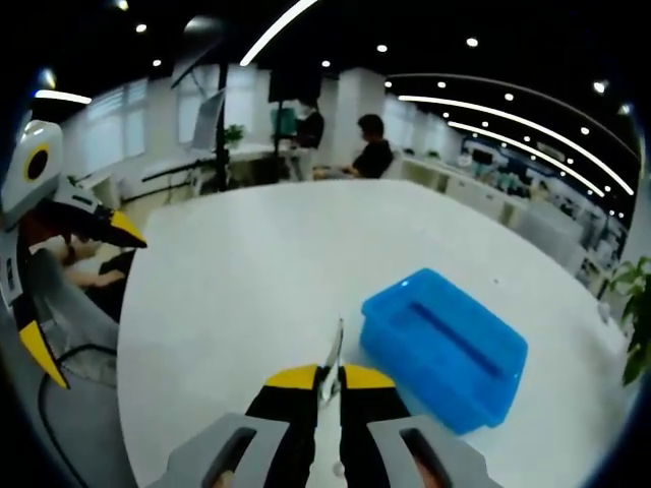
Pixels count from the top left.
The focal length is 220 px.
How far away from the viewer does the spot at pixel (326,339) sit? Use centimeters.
21.5
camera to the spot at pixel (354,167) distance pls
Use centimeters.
185.2
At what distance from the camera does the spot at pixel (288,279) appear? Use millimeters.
291
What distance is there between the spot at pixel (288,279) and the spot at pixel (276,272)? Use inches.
0.9
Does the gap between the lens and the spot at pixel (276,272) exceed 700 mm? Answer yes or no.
no
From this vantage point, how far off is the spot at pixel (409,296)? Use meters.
0.246
